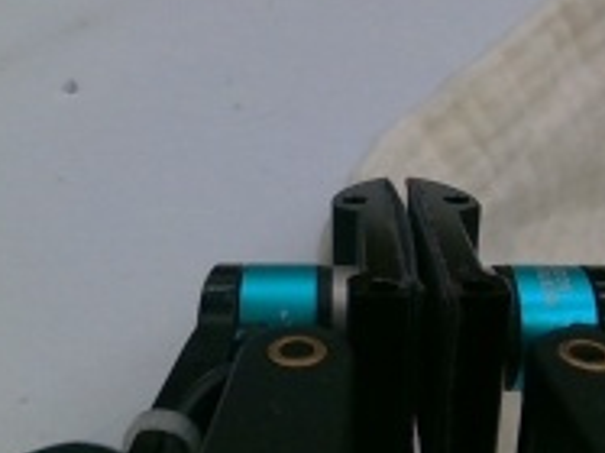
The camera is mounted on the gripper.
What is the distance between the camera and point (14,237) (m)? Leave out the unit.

0.206

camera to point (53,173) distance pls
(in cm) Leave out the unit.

22.0

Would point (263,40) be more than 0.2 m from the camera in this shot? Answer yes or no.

yes

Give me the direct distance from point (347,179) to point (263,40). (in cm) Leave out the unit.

7.2

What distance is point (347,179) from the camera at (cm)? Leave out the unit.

21.7

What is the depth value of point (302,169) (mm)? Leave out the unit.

219

